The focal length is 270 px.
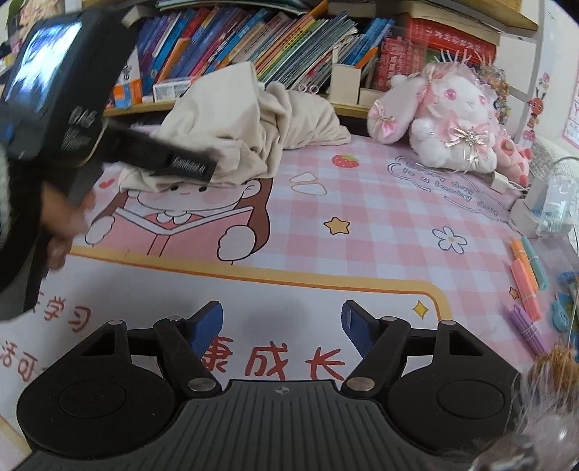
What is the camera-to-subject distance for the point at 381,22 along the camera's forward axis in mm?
351

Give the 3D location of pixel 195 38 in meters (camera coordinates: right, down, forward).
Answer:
(-0.171, -0.410, 0.417)

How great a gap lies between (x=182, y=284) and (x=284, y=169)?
19.5cm

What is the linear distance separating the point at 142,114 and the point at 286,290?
0.546m

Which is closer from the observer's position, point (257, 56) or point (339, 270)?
point (339, 270)

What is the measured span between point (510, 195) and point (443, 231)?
0.758ft

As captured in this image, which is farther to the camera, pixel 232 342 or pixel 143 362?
pixel 232 342

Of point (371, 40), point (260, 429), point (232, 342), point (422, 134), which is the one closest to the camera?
point (260, 429)

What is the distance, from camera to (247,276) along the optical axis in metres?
0.210

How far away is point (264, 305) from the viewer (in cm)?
19.2

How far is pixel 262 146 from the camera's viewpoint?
11.90 inches

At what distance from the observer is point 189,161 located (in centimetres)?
14.9

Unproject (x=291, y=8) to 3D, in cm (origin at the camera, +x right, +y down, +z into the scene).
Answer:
(2.0, -39.0, 32.9)

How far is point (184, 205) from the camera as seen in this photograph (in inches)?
10.75

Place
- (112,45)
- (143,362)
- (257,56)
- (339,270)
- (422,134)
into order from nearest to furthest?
(112,45) < (143,362) < (339,270) < (422,134) < (257,56)

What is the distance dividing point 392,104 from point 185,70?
16.56 inches

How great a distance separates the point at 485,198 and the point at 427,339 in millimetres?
358

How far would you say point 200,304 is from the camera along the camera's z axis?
0.620 ft

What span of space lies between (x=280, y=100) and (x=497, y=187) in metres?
0.363

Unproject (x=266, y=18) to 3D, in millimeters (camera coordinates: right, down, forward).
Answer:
(-25, -421, 383)

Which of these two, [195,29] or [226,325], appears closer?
[226,325]

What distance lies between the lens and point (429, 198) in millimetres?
299

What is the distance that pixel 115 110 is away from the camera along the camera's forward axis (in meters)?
0.472
